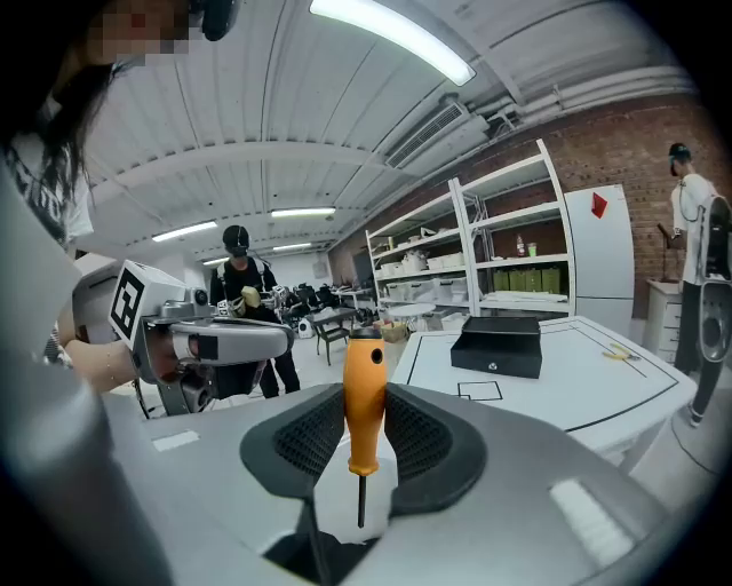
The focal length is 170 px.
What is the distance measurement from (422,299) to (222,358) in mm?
2549

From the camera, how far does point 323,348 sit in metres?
2.999

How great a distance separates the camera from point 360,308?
16.080 ft

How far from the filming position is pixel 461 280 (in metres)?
1.862

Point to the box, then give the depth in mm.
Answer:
(498, 343), 464 mm

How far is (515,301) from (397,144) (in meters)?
2.572

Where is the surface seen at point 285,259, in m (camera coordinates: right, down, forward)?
(-2.871, -1.314, 5.861)

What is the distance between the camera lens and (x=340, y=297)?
588.9 cm

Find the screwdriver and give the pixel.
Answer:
(364, 390)

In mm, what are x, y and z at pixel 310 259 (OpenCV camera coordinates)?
(-2008, -1345, 6166)

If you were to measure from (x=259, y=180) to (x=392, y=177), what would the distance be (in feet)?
8.111

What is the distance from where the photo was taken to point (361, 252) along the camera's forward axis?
431.6 cm

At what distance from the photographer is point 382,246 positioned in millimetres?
3230

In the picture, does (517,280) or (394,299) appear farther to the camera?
(394,299)

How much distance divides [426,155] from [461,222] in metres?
1.169

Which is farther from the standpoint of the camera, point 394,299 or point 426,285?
point 394,299

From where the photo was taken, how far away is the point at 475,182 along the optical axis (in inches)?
57.23

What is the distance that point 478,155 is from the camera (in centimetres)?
176.7

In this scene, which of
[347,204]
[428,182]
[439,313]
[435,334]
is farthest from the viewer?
[347,204]
